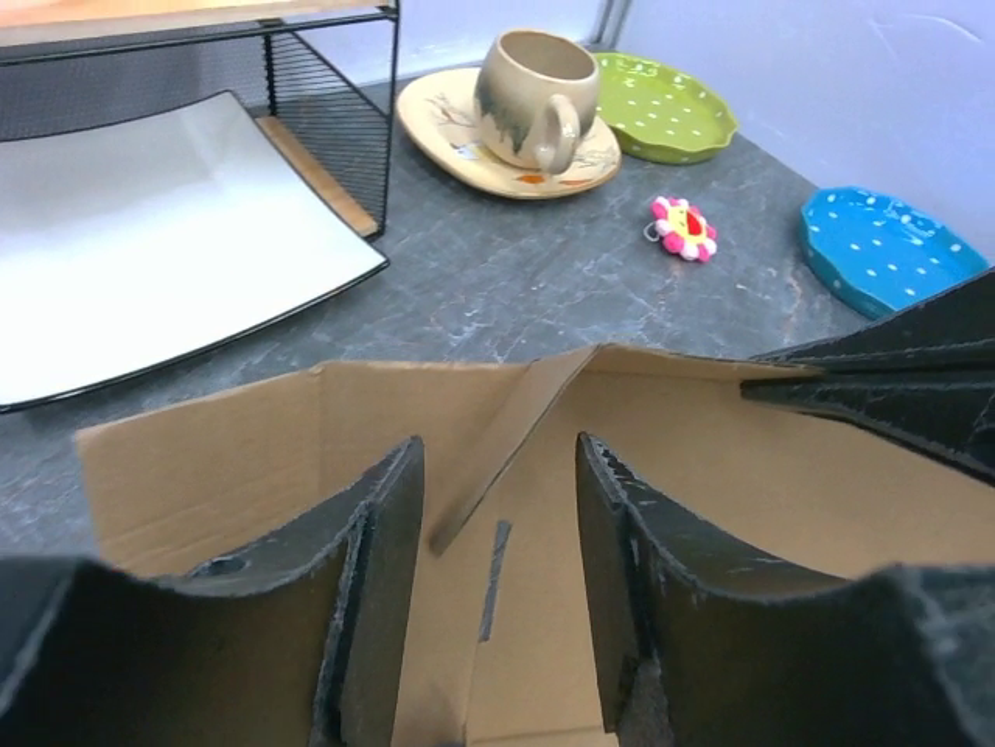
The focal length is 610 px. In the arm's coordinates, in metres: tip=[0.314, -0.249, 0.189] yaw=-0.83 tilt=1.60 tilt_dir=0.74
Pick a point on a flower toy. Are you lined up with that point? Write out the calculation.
Flower toy: pixel (681, 229)
Going straight down, the gripper lands at: (430, 668)
Gap right in the picture: about 0.181 m
Gap up in the picture: about 0.344 m
Picture right, in the arm's axes = (cos(yaw), sin(yaw)) = (cos(-0.83), sin(-0.83)) = (0.675, -0.738)
Picture up, in the arm's axes = (-sin(yaw), cos(yaw)) = (0.738, 0.675)
Move = gap right * picture right + gap up * picture up = 0.181 * (0.675, -0.738) + 0.344 * (0.738, 0.675) = (0.376, 0.099) m
Goal = tip + move = (0.314, -0.249) + (0.376, 0.099) = (0.690, -0.150) m
Length of the move = sqrt(0.376^2 + 0.099^2) = 0.389 m
Lined up (within 0.02 m)? 0.389 >= 0.02, so no
